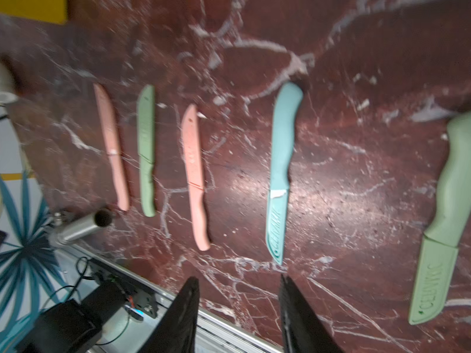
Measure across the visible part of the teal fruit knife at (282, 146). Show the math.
Physical span ~ 15.9 cm
Endpoints: (270, 252), (290, 83)
Span in pixels = sqrt((290 - 270)**2 + (252 - 83)**2) = 170 px
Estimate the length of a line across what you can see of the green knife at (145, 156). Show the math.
Physical span ~ 16.5 cm
Endpoints: (145, 86), (146, 216)
Span in pixels = sqrt((146 - 145)**2 + (216 - 86)**2) = 130 px
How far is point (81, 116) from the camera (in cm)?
29.0
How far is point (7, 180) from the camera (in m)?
0.467
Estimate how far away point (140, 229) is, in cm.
33.0
